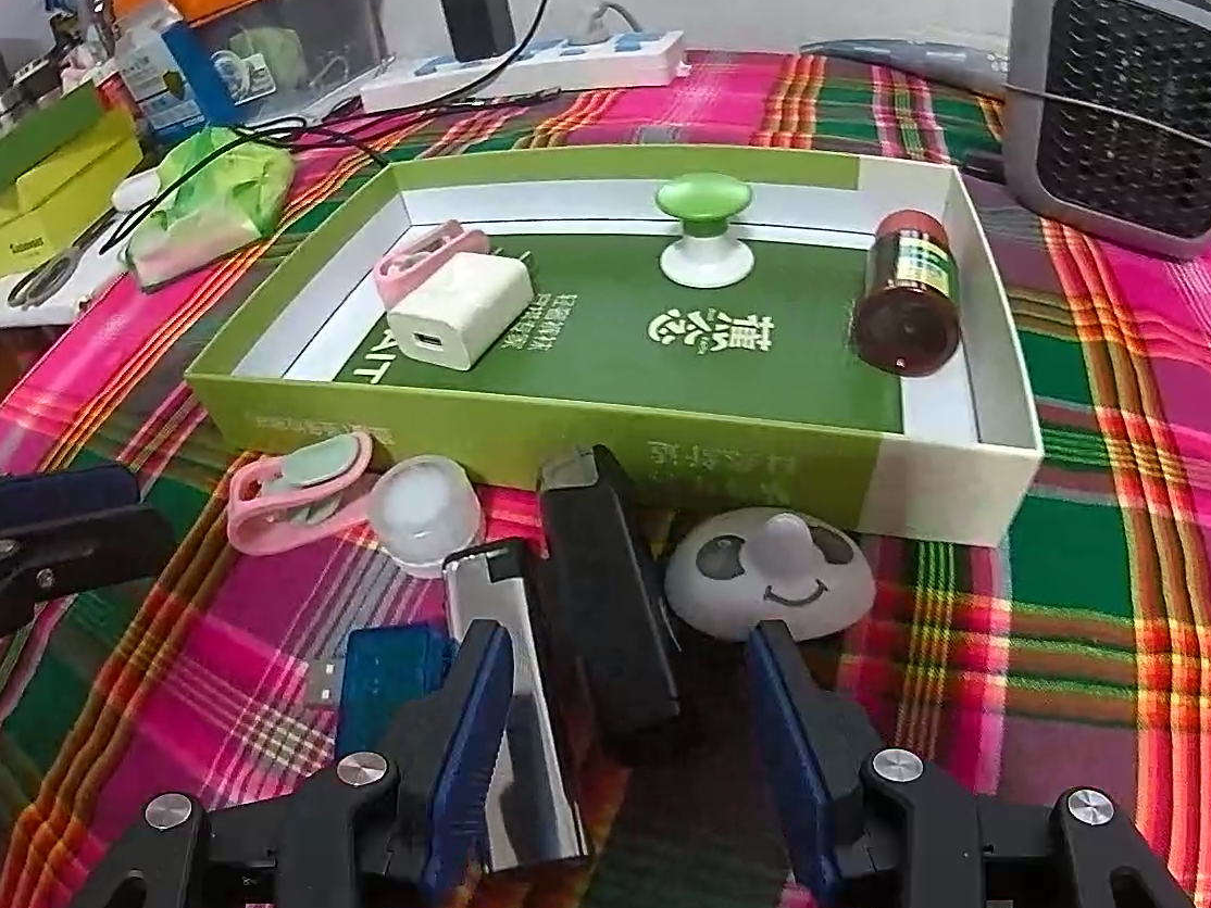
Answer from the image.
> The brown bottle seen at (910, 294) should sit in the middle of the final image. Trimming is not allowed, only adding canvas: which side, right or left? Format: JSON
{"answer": "right"}
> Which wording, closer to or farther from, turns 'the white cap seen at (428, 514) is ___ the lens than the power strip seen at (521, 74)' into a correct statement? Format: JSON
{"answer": "closer to"}
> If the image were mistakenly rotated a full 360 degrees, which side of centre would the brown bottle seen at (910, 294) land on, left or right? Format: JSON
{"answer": "right"}
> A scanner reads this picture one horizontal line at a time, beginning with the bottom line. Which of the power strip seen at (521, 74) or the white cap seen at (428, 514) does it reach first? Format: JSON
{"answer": "the white cap"}
